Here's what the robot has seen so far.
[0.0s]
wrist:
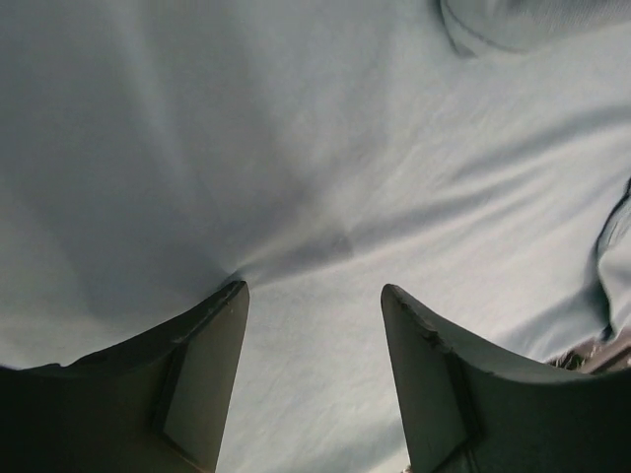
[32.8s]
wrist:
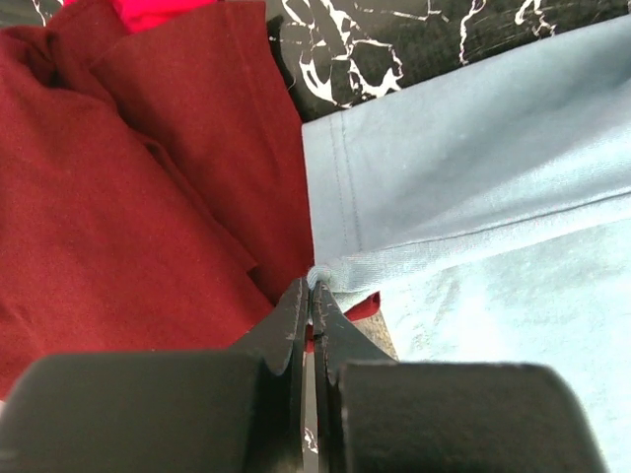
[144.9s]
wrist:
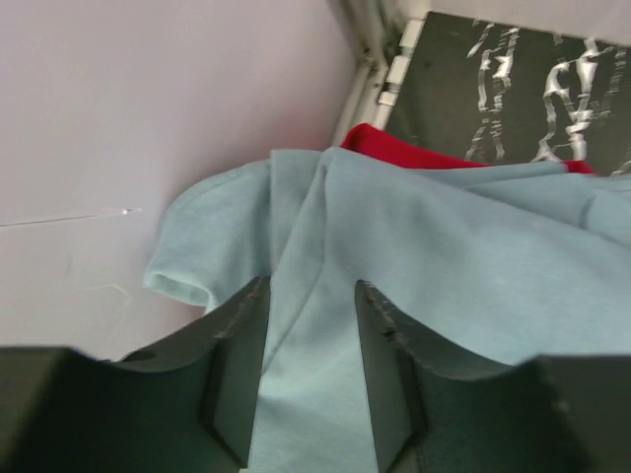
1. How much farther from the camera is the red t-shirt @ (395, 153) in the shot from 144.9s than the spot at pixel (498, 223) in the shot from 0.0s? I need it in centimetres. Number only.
6.7
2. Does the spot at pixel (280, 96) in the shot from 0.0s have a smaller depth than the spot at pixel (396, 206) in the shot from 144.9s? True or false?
True.
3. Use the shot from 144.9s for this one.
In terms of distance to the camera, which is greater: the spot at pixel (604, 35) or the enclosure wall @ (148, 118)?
spot at pixel (604, 35)
